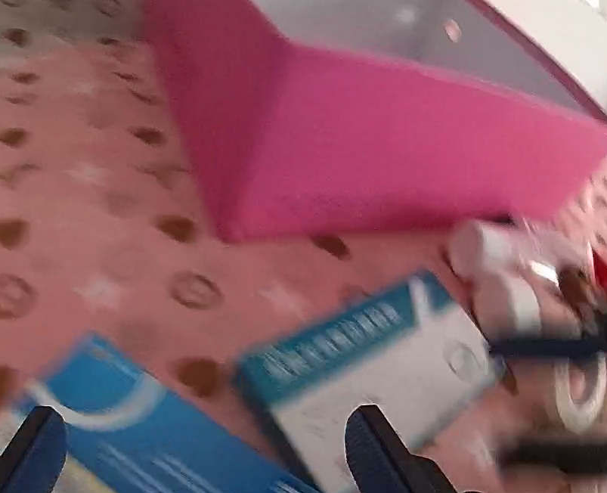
open pink storage box (x, y)	column 355, row 137
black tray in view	no
